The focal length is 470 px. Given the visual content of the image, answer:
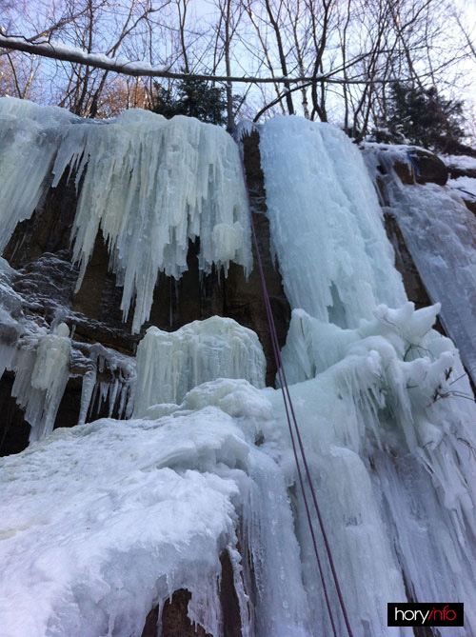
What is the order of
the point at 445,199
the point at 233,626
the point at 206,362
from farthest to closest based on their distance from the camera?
1. the point at 445,199
2. the point at 206,362
3. the point at 233,626

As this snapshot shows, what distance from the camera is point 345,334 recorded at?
468cm

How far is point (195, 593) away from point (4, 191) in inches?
205

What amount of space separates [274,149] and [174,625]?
21.0ft

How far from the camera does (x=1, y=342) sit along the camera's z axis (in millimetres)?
5133

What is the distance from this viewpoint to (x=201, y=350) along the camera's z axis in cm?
490

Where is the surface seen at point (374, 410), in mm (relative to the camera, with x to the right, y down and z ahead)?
(1084, 733, 3734)

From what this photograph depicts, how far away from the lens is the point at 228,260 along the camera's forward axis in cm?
600

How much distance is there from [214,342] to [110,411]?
4.83 feet

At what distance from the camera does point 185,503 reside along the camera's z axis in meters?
2.31

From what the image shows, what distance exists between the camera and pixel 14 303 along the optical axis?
534 cm

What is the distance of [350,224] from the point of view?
609 centimetres

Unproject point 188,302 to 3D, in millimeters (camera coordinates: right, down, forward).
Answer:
(-654, -212, 6156)

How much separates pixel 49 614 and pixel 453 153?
34.6 feet

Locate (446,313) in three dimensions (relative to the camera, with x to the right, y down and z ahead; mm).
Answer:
(2766, -63, 6230)

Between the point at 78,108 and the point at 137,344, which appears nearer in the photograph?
the point at 137,344

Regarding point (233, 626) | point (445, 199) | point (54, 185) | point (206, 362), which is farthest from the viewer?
point (445, 199)

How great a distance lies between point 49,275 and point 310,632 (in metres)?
4.76

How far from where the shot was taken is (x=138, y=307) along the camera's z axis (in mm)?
5539

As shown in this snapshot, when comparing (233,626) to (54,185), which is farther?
(54,185)

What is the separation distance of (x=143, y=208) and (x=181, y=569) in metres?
4.67

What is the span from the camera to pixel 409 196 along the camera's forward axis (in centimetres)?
737
